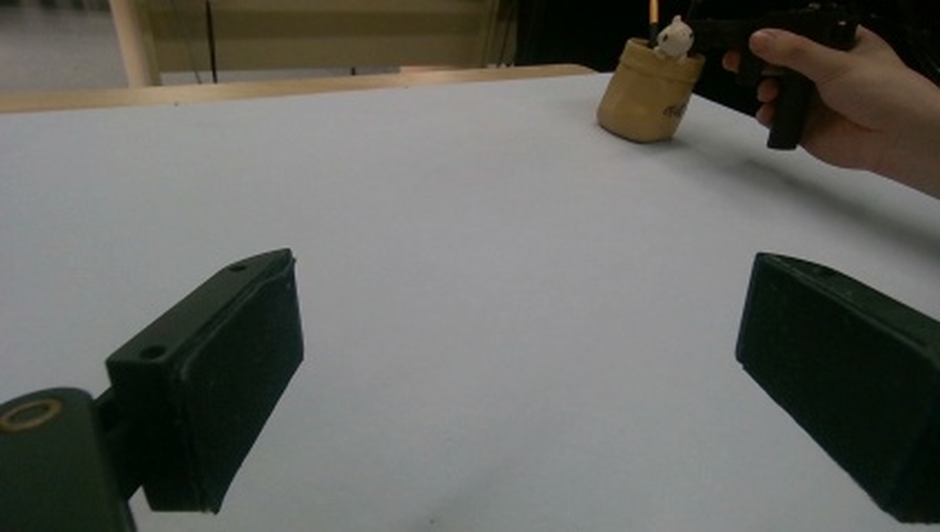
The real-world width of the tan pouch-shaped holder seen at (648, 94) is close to 7.1 centimeters.
